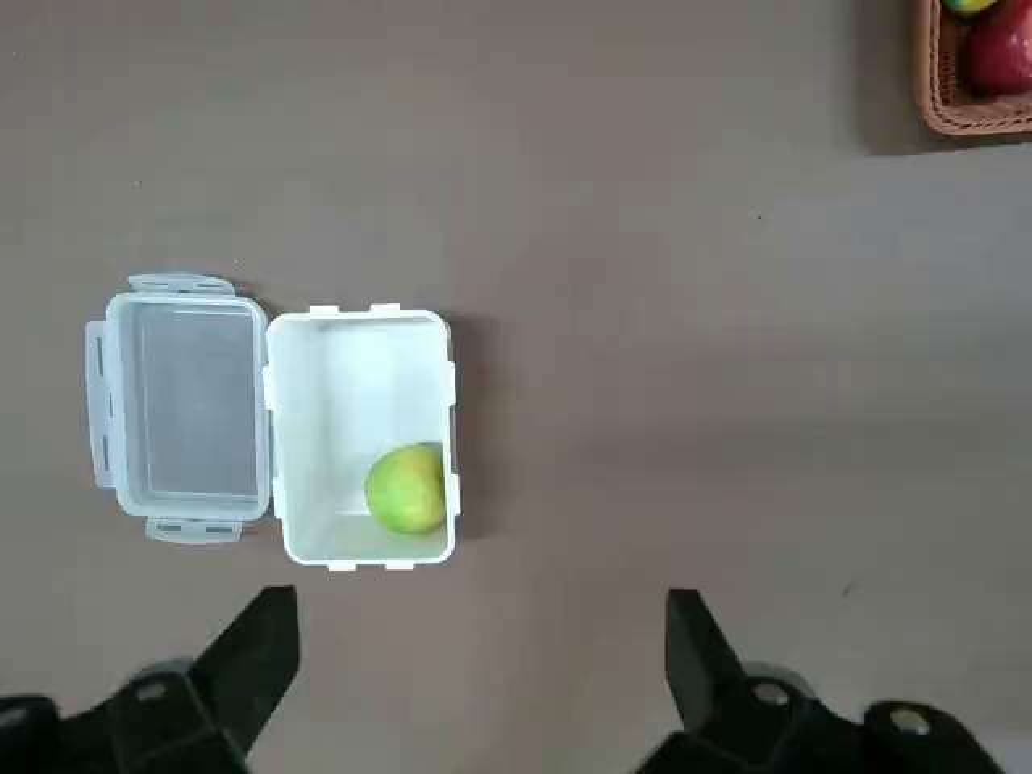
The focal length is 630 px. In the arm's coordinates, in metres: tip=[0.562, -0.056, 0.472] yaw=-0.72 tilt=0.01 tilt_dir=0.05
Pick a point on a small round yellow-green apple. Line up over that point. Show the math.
Small round yellow-green apple: at (407, 476)
Spot straight below the gripper: (513, 391)
Offset right in the picture ≈ -0.097 m
Offset up in the picture ≈ -0.070 m
Picture right, in the arm's axes = (cos(yaw), sin(yaw)) = (cos(-0.72), sin(-0.72)) = (0.752, -0.659)
Picture up, in the arm's axes = (-sin(yaw), cos(yaw)) = (0.659, 0.752)
Move = offset right × picture right + offset up × picture up = -0.097 × (0.752, -0.659) + (-0.070) × (0.659, 0.752) = (-0.119, 0.011) m
Target = tip + move = (0.562, -0.056) + (-0.119, 0.011) = (0.443, -0.045) m
Distance to move = √((-0.119)² + 0.011²) = 0.120 m
Lined up before moving (within 0.02 m)? 0.120 ≥ 0.02, so no
